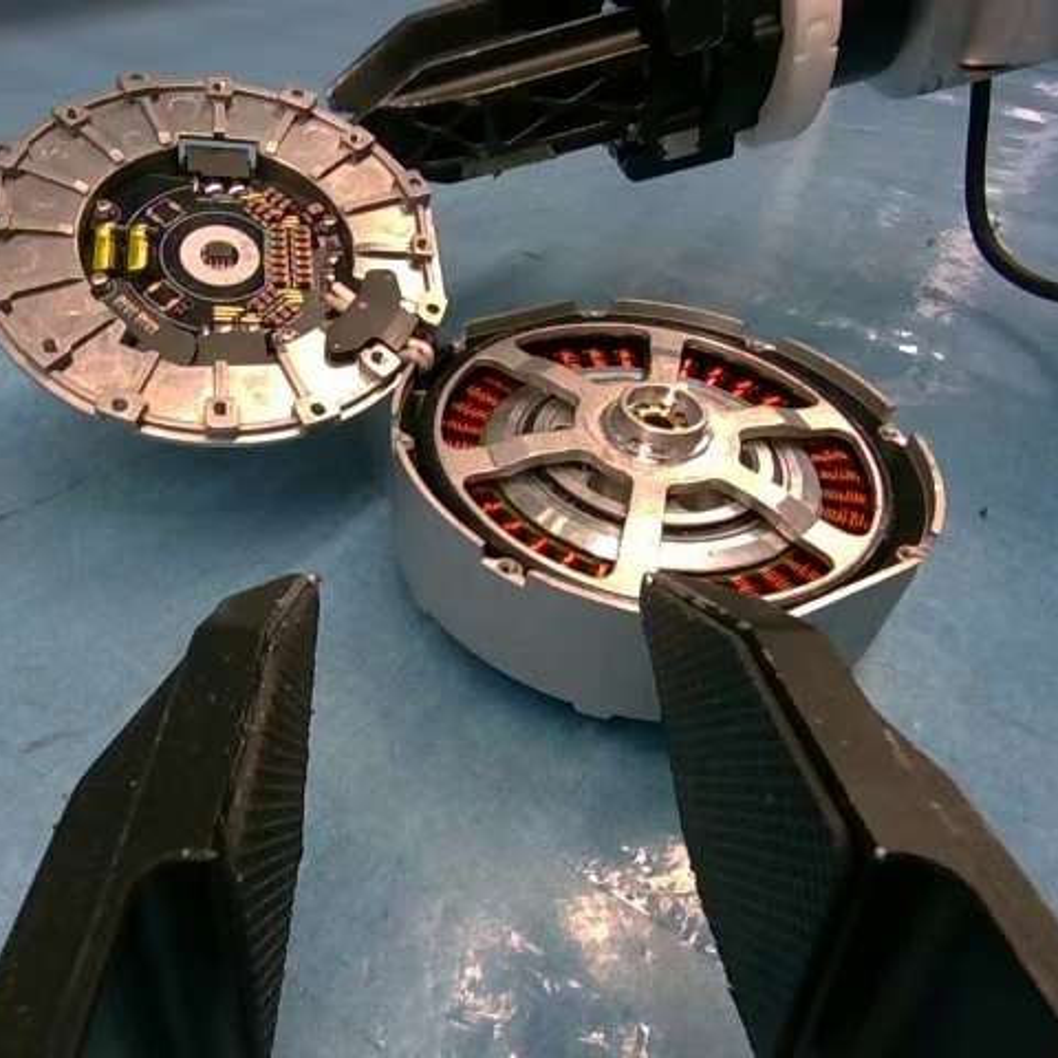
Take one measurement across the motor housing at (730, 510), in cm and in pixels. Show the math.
Real size ≈ 9.7 cm
Edges: (393, 510), (944, 510)
Size in pixels = 944 − 393 = 551 px
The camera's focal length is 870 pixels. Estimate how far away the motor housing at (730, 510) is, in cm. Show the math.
Depth = focal length × real size ÷ size in pixels = 870 × 9.7 ÷ 551 = 15.3 cm
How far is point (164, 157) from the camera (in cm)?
18.2
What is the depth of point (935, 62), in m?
0.214
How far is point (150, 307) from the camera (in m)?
0.171
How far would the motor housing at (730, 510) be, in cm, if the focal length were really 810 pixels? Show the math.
Depth = focal length × real size ÷ size in pixels = 810 × 9.7 ÷ 551 = 14.3 cm
